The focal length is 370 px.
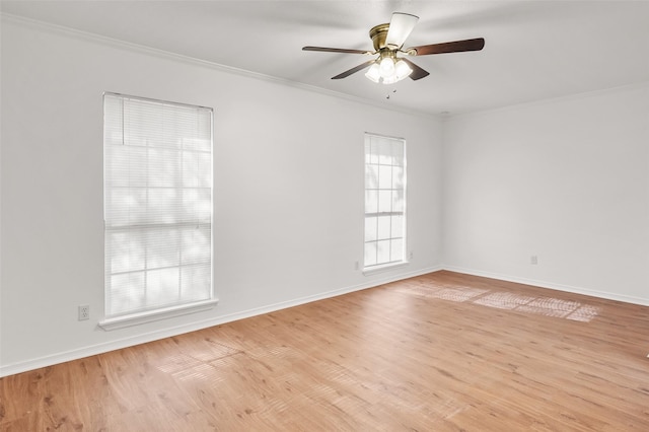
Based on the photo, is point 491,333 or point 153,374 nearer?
point 153,374

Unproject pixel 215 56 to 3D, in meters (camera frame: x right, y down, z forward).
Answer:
(-1.02, -1.49, 3.49)

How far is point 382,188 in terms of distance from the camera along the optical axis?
18.2 feet

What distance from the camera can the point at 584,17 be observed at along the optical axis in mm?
2701

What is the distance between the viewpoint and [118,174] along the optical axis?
322 cm

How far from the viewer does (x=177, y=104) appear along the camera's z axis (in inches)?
139

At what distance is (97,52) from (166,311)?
2314 millimetres

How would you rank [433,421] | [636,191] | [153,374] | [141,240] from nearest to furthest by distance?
[433,421], [153,374], [141,240], [636,191]

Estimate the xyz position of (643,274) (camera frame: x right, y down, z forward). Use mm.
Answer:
(3854, 705, 4508)

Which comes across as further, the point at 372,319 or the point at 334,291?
the point at 334,291

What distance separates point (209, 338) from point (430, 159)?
4.48 meters

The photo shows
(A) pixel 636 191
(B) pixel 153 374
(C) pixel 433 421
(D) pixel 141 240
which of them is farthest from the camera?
(A) pixel 636 191

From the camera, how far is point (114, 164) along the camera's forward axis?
320 cm

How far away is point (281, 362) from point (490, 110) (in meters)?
4.88

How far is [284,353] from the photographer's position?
10.3ft

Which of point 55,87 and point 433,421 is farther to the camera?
point 55,87

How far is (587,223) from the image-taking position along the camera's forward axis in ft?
16.1

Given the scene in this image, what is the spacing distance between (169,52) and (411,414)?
349cm

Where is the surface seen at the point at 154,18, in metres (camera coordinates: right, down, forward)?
(-1.25, -1.46, 2.75)

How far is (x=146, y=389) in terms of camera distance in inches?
100

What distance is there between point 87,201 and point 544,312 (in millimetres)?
4722

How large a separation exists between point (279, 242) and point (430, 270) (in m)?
3.11

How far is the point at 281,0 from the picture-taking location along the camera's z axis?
2.49 meters
